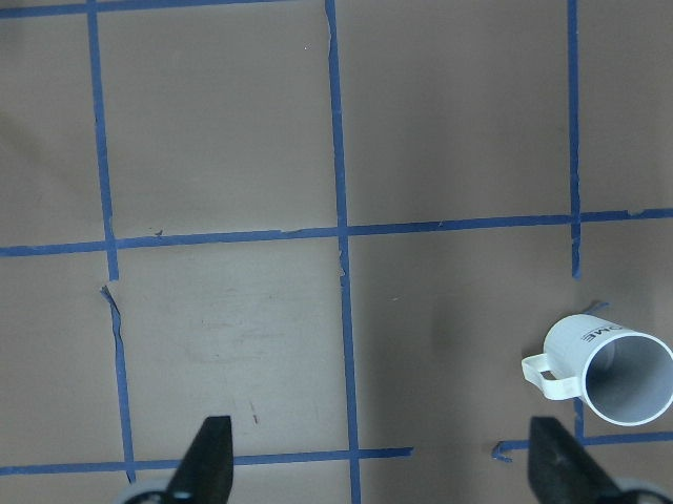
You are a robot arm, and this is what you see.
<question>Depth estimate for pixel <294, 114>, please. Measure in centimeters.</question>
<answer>~49.4 centimetres</answer>
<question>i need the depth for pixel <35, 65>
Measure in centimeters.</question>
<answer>~49.1 centimetres</answer>
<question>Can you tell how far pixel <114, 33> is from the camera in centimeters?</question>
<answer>~48.8 centimetres</answer>
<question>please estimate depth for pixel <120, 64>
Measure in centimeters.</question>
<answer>~49.1 centimetres</answer>
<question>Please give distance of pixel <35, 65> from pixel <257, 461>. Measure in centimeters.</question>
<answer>~46.8 centimetres</answer>
